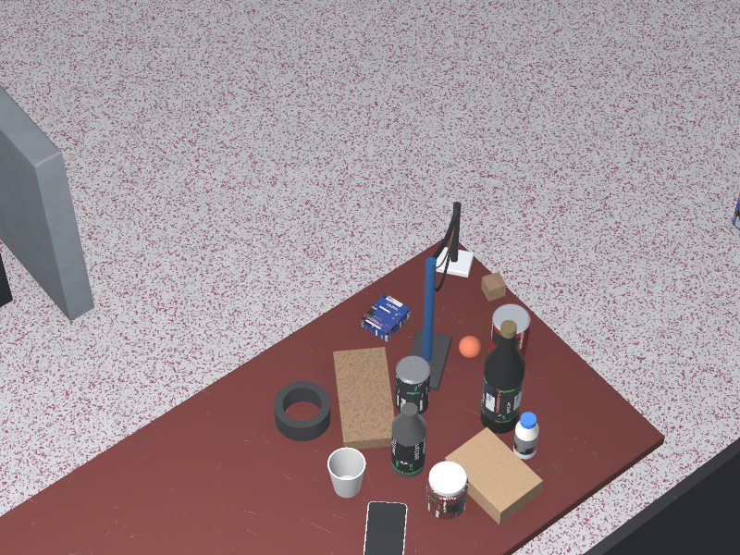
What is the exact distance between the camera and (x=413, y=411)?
3.20 m

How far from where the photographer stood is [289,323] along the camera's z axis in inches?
170.03

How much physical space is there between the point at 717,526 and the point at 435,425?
588 millimetres

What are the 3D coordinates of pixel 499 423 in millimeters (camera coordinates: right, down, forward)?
(249, 281, 3364)

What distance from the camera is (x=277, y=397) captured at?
11.117ft

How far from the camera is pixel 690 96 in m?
4.79

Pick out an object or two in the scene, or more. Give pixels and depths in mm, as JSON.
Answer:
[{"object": "block", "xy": [493, 286], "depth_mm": 3567}, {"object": "box", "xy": [363, 398], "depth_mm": 3406}]

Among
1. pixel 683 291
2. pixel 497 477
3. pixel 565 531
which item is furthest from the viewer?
pixel 683 291

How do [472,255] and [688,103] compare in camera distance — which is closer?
[472,255]

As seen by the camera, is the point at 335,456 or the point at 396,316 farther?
the point at 396,316

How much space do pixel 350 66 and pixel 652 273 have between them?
3.485 ft

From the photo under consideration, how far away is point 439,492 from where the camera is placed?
3.21 metres

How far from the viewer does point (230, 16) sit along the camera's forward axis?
4985mm

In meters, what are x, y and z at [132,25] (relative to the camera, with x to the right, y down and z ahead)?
(-0.674, -0.716, 4.963)

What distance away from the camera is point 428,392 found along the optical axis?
11.108ft

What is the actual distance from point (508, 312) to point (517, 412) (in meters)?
0.20

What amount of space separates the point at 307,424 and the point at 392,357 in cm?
25.6

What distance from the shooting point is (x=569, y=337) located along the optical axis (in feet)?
14.08
